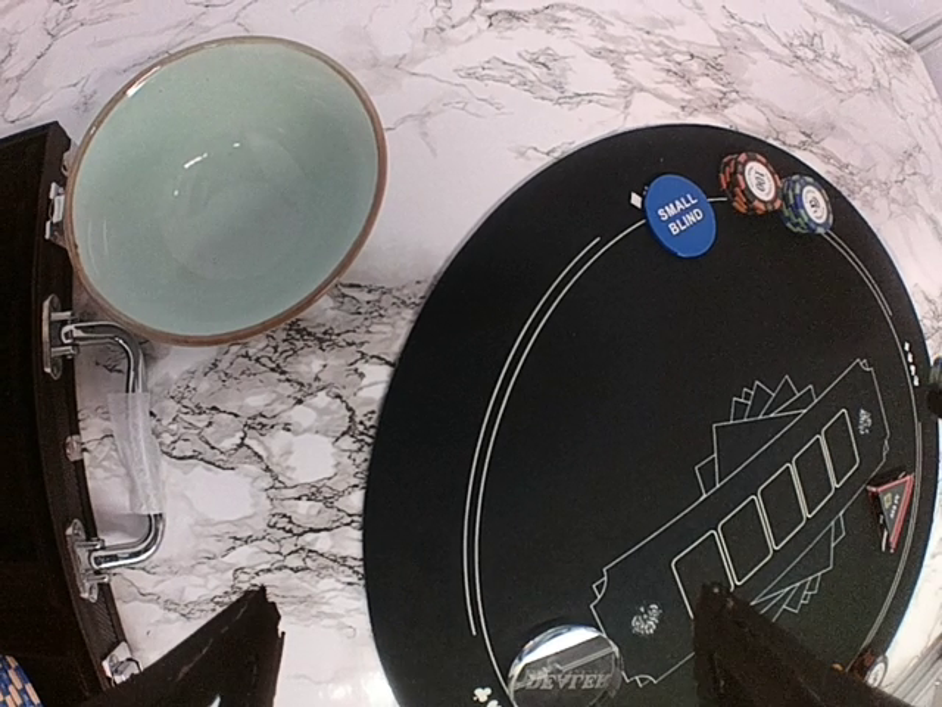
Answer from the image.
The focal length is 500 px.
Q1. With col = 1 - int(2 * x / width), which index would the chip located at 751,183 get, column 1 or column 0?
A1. column 0

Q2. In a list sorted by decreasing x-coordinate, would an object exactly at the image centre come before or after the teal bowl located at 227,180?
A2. before

